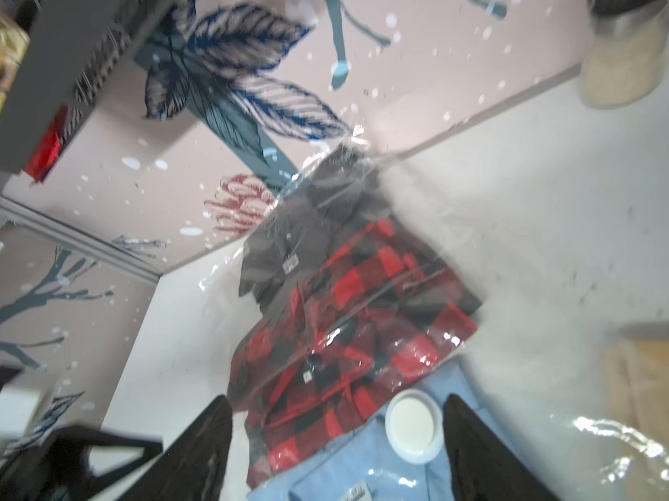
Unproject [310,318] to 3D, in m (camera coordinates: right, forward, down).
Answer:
(-0.031, 0.374, 0.084)

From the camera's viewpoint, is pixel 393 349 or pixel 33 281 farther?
pixel 33 281

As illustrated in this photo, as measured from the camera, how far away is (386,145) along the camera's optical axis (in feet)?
1.669

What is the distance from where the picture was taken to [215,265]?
0.662m

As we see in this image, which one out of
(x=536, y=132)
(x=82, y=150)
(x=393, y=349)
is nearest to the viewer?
(x=393, y=349)

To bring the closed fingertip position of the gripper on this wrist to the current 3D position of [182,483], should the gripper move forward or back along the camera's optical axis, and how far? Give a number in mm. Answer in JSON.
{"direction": "back", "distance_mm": 27}

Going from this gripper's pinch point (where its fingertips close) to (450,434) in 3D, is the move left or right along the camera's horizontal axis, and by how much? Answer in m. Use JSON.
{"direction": "right", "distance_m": 0.039}

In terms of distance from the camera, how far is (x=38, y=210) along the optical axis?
678mm

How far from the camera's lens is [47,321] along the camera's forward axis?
66.5 cm

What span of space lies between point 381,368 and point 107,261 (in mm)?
844

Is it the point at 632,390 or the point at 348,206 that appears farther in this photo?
the point at 348,206

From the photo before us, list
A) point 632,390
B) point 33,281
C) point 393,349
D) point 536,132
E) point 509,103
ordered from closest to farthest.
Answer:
point 632,390 → point 393,349 → point 536,132 → point 509,103 → point 33,281

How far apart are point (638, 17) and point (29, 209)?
42.83 inches

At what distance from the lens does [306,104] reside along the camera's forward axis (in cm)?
46.5

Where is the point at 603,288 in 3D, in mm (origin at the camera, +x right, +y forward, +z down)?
(229, 243, 30)

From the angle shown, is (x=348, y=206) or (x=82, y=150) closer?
(x=348, y=206)

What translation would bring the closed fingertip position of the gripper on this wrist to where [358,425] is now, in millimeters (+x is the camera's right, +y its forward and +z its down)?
(24, 195, 118)

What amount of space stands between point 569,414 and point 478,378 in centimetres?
6.6

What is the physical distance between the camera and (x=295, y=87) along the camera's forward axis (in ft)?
1.459

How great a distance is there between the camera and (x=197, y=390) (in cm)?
49.5

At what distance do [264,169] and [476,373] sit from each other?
483mm

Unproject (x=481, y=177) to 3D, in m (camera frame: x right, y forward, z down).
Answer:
(0.188, 0.360, -0.087)

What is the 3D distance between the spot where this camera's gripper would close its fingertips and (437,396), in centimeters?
20.8

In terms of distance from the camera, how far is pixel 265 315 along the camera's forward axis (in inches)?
17.47

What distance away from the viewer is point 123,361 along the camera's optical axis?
765 mm

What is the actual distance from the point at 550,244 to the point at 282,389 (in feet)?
1.091

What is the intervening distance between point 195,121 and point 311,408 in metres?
0.472
